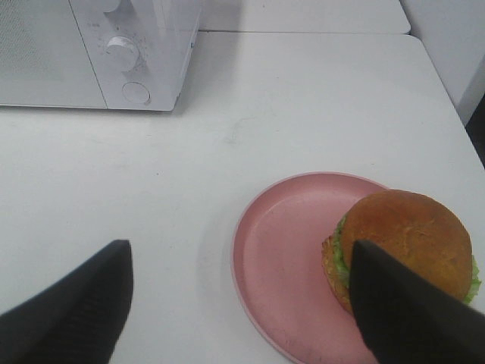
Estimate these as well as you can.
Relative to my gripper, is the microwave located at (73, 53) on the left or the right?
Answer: left
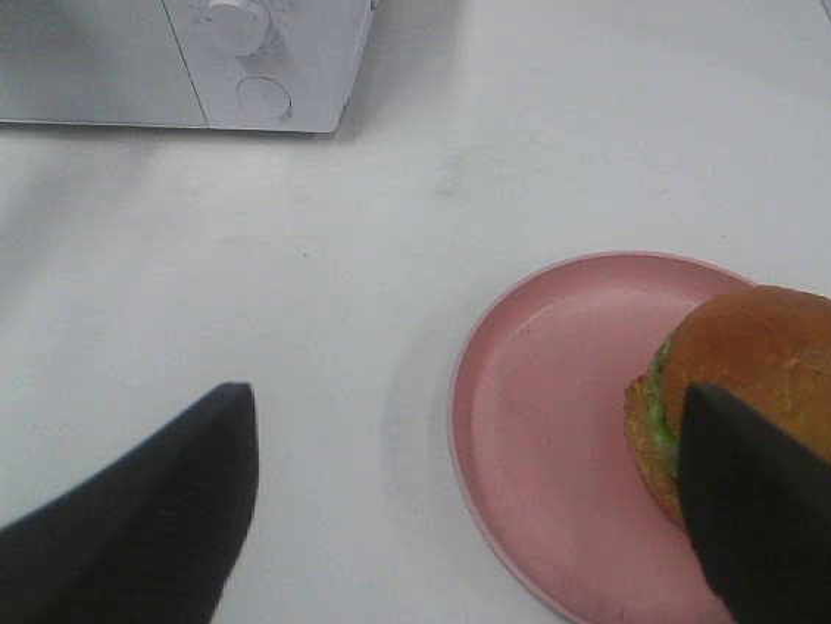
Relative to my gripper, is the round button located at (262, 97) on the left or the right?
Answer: left
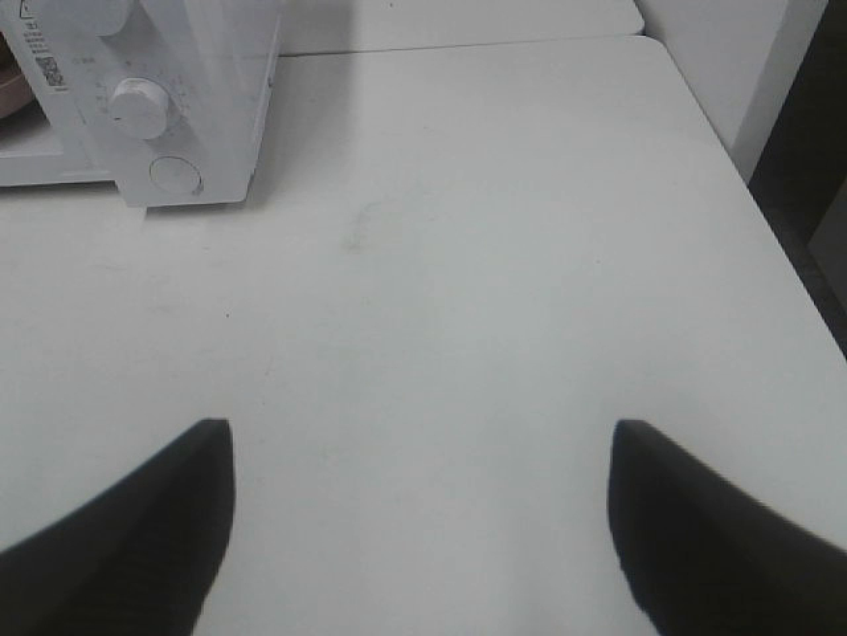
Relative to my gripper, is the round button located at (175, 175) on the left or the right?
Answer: left
